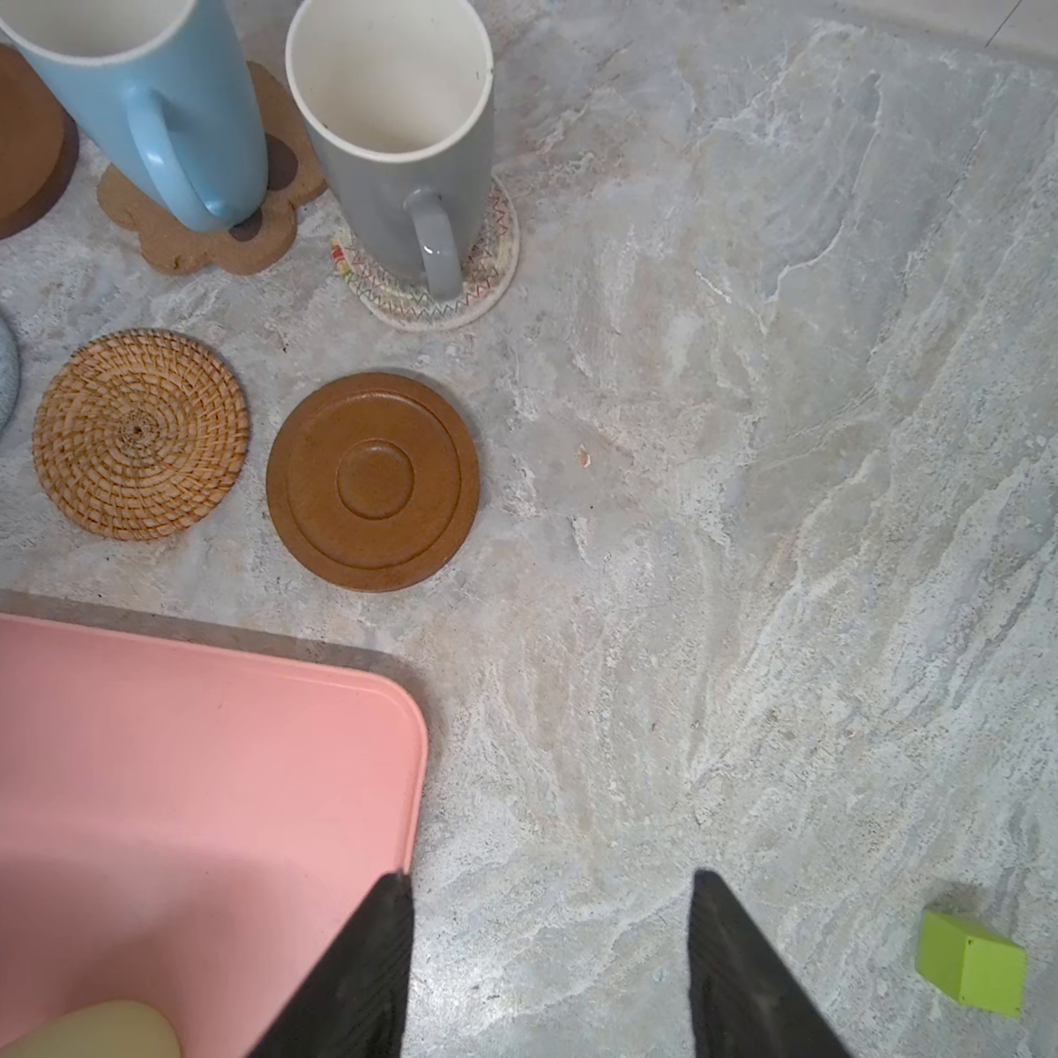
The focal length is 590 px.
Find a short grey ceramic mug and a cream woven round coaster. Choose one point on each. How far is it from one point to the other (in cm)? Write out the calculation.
Short grey ceramic mug: pixel (387, 63), depth ≈ 26.1 cm
Cream woven round coaster: pixel (140, 431), depth ≈ 31.2 cm
Difference in the image plane ≈ 20.0 cm
Depth difference = 31.2 − 26.1 = 5.1 cm
Total distance = √(difference in the image plane² + depth difference²) = √(20.0² + 5.1²) = 20.6 cm
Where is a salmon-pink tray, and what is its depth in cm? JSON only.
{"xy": [170, 821], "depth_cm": 28.9}
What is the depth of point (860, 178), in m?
0.368
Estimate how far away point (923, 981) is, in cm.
30.6
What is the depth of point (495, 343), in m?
0.337
